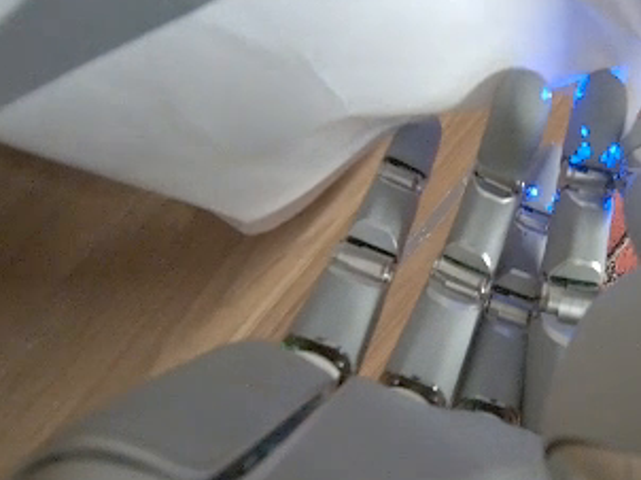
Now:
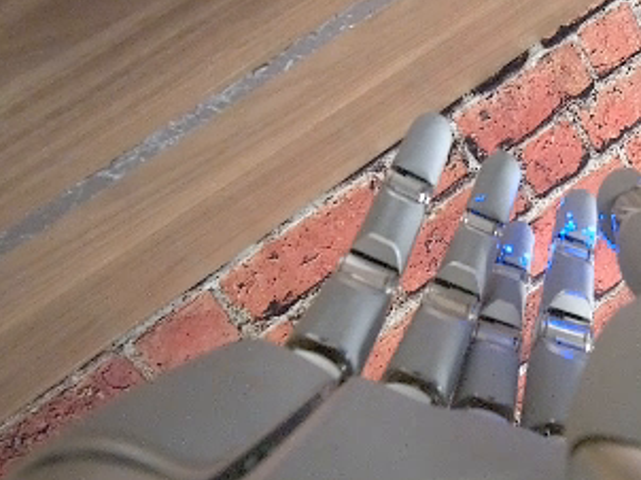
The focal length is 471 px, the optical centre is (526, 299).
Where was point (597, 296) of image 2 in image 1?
out of view
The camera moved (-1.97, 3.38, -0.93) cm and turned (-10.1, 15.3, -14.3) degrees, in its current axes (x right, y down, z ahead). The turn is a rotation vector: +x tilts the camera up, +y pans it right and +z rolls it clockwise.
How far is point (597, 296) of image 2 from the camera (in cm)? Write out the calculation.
Match in image 1: out of view, so can't triangulate
Depth ≈ 59.2 cm
